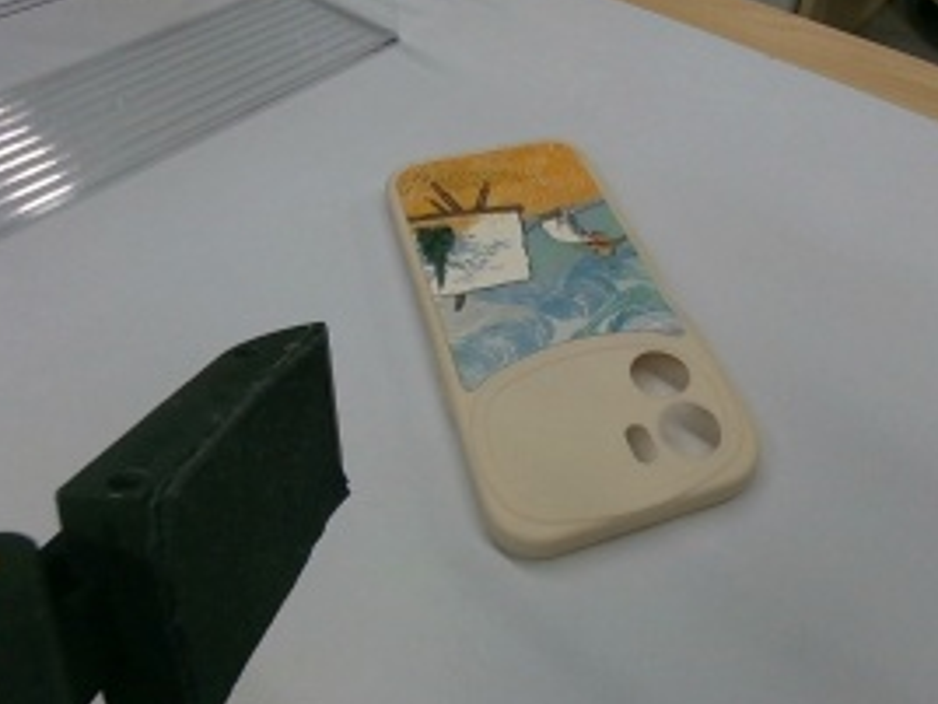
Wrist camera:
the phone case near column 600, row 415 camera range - 21.9 centimetres.
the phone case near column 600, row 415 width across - 7.6 centimetres.
